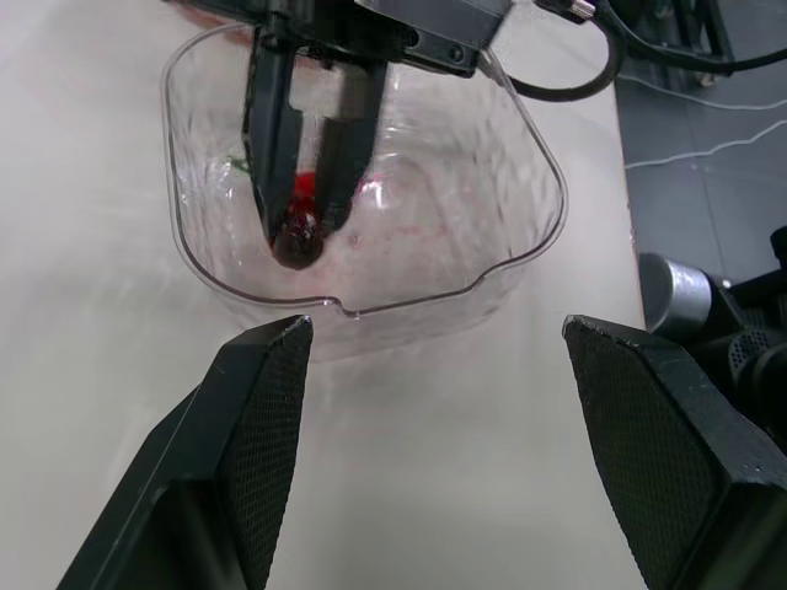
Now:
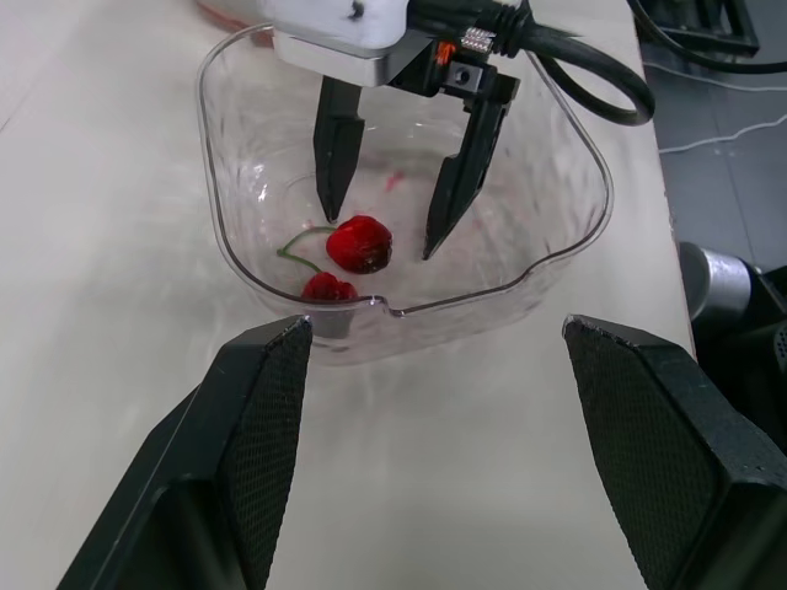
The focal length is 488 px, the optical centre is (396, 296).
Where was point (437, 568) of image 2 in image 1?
[384, 567]
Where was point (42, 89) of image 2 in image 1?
[8, 76]
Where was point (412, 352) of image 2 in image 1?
[371, 353]
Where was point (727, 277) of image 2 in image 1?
[689, 288]
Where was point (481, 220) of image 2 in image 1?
[447, 226]
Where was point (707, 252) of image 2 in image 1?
[671, 264]
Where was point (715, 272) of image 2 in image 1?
[677, 283]
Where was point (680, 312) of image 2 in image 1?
[638, 322]
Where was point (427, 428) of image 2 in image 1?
[382, 428]
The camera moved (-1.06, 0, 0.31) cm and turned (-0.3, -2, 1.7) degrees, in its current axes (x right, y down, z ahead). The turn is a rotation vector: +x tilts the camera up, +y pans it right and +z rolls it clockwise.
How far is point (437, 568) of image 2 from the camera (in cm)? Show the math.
Same point in image 1: (384, 567)
Lens distortion: small
Corrected for the turn = (384, 567) rotated by (0.3, 2, -1.7) degrees = (409, 564)
Disparity in x = 409 − 437 = -28 px
Pixels from centre = 409 − 396 = 13 px
Depth = (focal length × move right − pixels from centre × move ahead) ÷ disparity = (488 × (-1.06) − 13 × 0.31) ÷ (-28) = (-517.28 − 4.03) ÷ (-28) = -521.31 ÷ (-28) = 18.6 cm
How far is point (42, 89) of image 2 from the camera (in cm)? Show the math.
Same point in image 1: (8, 76)
Lens distortion: small
Corrected for the turn = (8, 76) rotated by (0.3, 2, -1.7) degrees = (28, 90)
Disparity in x = 28 − 42 = -14 px
Pixels from centre = 28 − 396 = -368 px
Depth = (focal length × move right − pixels from centre × move ahead) ÷ disparity = (488 × (-1.06) − (-368) × 0.31) ÷ (-14) = (-517.28 − (-114.08)) ÷ (-14) = -403.2 ÷ (-14) = 28.8 cm
